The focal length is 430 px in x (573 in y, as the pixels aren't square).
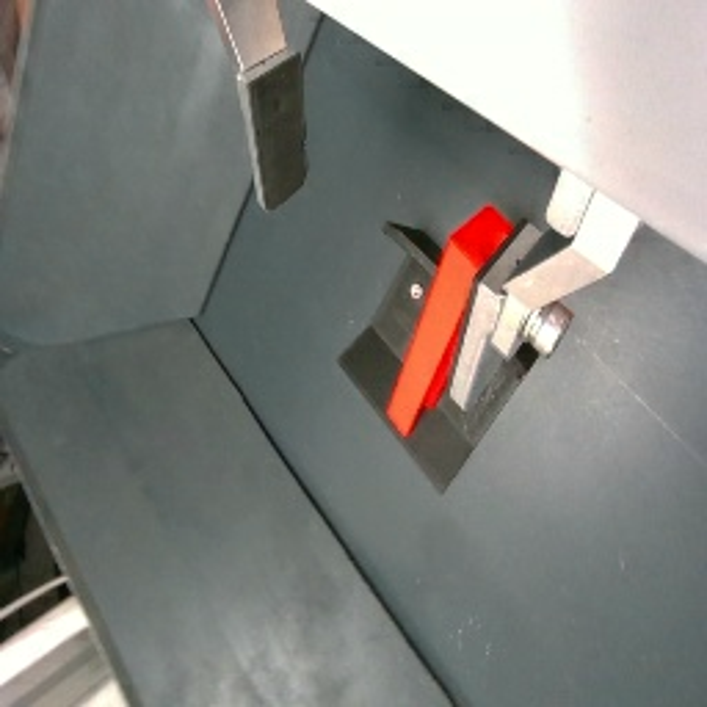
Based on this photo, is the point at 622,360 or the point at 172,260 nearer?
the point at 622,360

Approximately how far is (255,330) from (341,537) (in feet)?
0.609

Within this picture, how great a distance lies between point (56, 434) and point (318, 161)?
351mm

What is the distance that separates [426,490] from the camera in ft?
1.258

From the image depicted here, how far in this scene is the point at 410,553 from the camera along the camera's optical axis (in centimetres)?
39.7

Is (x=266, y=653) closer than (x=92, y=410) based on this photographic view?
Yes

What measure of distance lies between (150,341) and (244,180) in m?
0.182

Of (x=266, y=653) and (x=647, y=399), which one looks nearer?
(x=647, y=399)

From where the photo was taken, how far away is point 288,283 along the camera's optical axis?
437mm

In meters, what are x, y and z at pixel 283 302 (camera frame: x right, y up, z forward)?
(-0.064, 0.039, 0.443)

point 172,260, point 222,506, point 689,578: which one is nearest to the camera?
point 689,578

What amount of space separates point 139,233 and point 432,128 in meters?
0.306

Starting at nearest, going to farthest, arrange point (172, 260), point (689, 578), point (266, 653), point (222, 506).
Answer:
point (689, 578) < point (266, 653) < point (222, 506) < point (172, 260)

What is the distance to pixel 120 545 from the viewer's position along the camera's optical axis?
420mm

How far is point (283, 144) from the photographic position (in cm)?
15.7

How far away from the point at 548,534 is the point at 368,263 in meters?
0.224

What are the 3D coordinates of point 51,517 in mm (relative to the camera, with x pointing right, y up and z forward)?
(-299, -125, 433)

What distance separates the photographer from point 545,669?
0.346 m

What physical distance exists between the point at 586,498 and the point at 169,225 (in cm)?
42.7

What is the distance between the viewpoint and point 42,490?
436 mm

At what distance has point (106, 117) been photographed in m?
0.401

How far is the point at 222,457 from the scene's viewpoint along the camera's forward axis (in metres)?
0.451

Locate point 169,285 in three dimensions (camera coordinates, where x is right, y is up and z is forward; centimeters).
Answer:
(-19.5, 5.6, 47.7)
